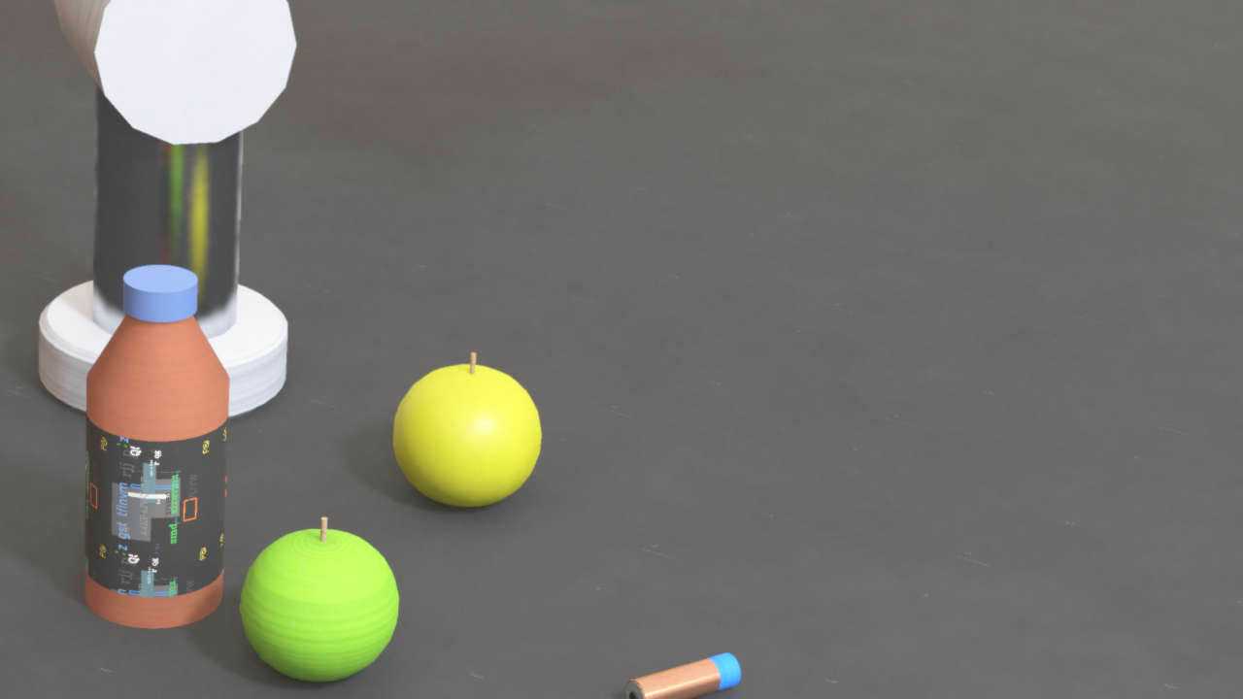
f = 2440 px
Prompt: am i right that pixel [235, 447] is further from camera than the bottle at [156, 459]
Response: yes

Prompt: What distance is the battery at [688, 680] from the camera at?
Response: 39.9 inches

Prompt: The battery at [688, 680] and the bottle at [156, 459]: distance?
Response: 9.3 inches

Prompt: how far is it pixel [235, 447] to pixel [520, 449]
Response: 6.1 inches

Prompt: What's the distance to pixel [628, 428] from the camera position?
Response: 49.6 inches

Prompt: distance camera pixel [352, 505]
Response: 45.4 inches

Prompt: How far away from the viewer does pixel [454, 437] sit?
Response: 44.3 inches

